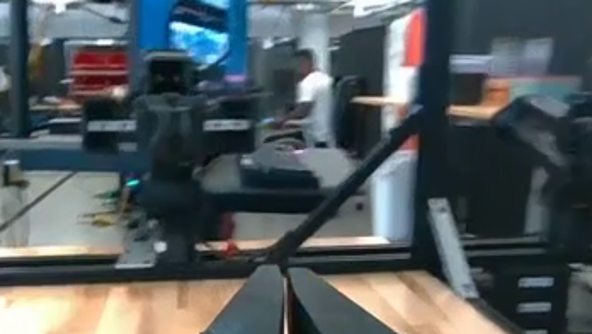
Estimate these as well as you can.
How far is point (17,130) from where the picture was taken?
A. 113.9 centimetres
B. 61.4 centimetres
A. 113.9 centimetres
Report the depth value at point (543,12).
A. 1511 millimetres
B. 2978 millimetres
B. 2978 millimetres
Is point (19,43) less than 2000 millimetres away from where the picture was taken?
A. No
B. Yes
B. Yes
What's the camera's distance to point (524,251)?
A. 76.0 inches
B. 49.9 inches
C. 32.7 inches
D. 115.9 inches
C. 32.7 inches
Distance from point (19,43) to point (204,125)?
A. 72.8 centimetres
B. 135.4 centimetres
A. 72.8 centimetres
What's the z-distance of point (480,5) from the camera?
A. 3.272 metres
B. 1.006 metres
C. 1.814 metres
A. 3.272 metres
